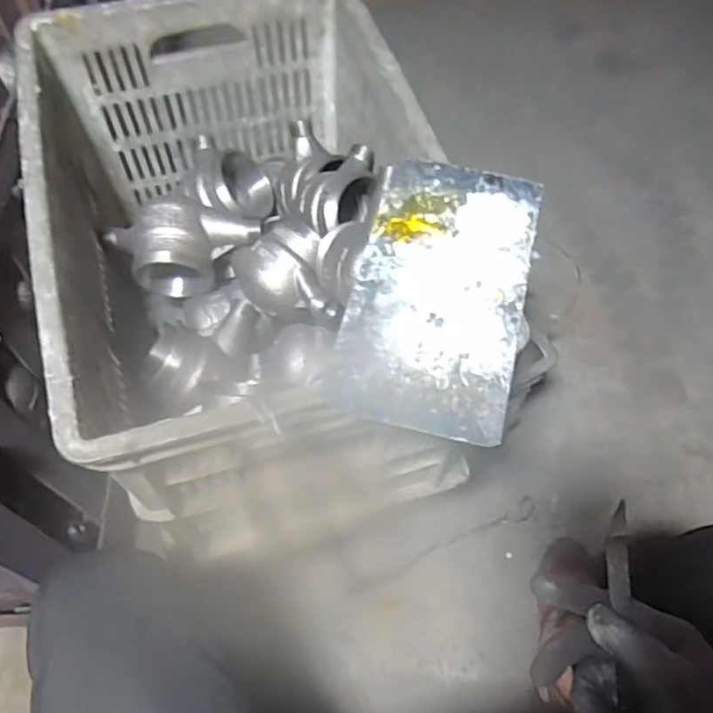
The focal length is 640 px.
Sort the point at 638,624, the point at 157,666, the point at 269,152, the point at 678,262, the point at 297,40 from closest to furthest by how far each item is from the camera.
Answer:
the point at 638,624 → the point at 157,666 → the point at 297,40 → the point at 269,152 → the point at 678,262

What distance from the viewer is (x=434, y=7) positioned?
1.60 m

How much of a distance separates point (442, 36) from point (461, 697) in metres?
1.36

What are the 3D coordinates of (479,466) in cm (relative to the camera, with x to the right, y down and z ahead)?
(17.8, 16.1, 91.2)

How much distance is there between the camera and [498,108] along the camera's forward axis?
1.30 metres

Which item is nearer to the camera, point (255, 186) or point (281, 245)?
point (281, 245)

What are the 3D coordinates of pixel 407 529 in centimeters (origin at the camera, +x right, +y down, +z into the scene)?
(7.0, 23.7, 85.3)

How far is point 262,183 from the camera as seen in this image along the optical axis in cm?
71.6

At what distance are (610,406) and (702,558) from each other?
1.571 feet

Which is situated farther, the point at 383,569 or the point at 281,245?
the point at 383,569

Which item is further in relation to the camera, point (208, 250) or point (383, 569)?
point (383, 569)

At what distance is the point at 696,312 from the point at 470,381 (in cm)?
79.3

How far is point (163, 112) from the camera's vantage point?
2.346 feet

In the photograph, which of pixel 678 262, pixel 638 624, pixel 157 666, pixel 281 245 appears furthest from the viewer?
pixel 678 262

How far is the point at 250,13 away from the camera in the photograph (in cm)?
65.7

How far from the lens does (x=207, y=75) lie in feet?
2.27

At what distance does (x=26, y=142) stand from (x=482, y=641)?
2.394ft

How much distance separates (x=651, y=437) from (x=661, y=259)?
0.34 metres

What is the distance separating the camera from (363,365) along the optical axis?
41.8 centimetres

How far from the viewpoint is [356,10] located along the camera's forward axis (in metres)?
0.63

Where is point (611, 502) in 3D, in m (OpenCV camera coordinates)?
(0.356, 0.206, 0.874)

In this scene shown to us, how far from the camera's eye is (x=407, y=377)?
41.5 centimetres

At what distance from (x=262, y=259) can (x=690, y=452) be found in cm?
70.8
